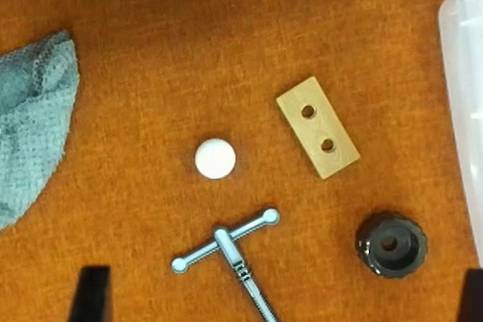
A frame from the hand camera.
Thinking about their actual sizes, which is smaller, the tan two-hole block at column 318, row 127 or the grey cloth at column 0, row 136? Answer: tan two-hole block
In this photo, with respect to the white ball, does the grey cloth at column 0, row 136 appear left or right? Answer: left
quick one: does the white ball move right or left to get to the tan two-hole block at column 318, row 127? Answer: right
